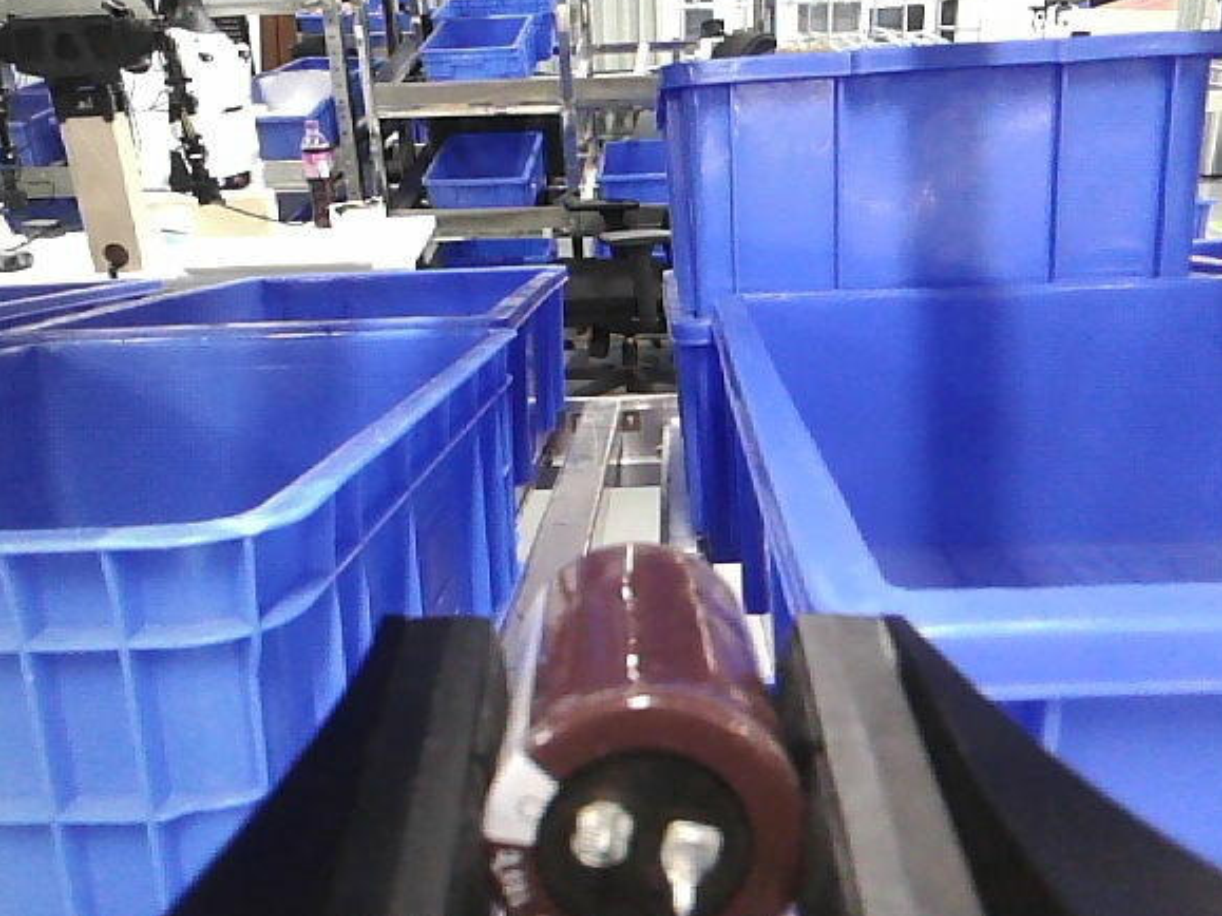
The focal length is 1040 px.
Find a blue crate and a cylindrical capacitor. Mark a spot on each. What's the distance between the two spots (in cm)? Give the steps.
Blue crate: at (1035, 161), depth ≈ 65.7 cm
Cylindrical capacitor: at (646, 805), depth ≈ 9.4 cm
Offset across the image ≈ 31.5 cm
Depth offset = 65.7 - 9.4 = 56.3 cm
Total distance = √(offset across the image² + depth offset²) = √(31.5² + 56.3²) = 64.5 cm
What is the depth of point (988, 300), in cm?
64.5
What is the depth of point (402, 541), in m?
0.41
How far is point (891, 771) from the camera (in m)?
0.09
